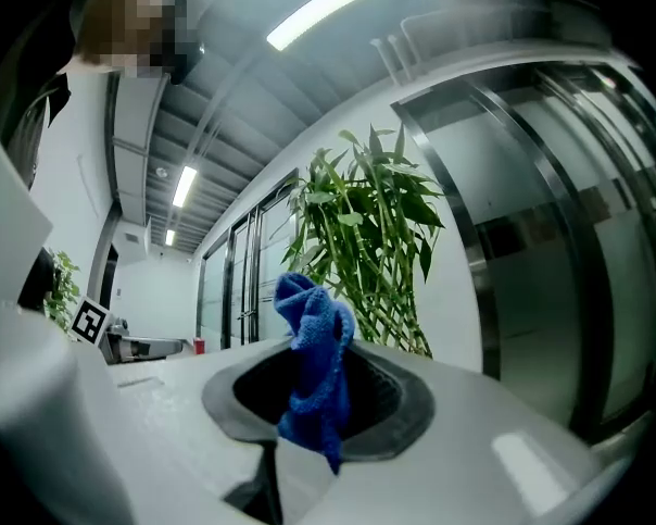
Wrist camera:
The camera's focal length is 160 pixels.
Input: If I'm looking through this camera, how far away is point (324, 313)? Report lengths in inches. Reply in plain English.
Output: Point (324, 313) has a depth from the camera of 3.4 in.
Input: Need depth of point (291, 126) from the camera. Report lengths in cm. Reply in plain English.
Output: In this image, the depth of point (291, 126) is roughly 178.7 cm.
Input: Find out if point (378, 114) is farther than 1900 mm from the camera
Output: No.
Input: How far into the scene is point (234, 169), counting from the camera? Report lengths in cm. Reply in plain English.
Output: Point (234, 169) appears at a camera distance of 231.0 cm.
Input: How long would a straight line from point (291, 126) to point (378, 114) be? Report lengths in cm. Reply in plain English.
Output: Measured point to point, point (291, 126) and point (378, 114) are 125.7 cm apart.
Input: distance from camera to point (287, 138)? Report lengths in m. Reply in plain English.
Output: The distance from the camera to point (287, 138) is 1.963 m.
